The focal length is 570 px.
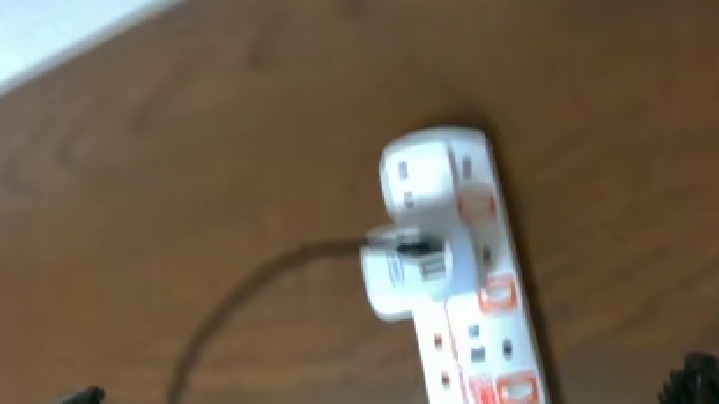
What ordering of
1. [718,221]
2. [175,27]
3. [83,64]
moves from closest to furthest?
[718,221], [175,27], [83,64]

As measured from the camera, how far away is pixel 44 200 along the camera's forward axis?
57.0cm

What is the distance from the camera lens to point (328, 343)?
400mm

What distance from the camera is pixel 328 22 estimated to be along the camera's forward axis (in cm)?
44.0

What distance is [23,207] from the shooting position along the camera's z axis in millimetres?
584

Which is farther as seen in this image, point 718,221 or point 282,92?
point 282,92

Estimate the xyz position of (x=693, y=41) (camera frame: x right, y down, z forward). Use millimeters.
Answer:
(189, -91, 321)

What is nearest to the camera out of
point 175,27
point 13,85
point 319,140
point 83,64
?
point 319,140

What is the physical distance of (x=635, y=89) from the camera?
1.088 ft

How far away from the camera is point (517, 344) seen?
0.319 m

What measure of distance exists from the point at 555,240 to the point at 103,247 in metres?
0.395

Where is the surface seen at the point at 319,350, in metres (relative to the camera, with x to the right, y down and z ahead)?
(-0.028, 0.105, 0.402)

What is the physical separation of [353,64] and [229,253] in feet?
0.572

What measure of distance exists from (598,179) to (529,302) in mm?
84

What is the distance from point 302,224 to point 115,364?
22.0cm

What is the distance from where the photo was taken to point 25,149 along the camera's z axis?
597 millimetres

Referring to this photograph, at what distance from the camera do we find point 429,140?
35.5 centimetres

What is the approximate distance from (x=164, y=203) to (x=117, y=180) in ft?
0.220

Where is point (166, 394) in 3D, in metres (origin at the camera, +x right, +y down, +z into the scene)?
(-0.157, 0.156, 0.462)

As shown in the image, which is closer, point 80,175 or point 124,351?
point 124,351

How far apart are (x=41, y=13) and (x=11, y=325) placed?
0.994 ft

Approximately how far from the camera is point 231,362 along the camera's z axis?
0.436 metres

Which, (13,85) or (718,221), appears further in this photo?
(13,85)
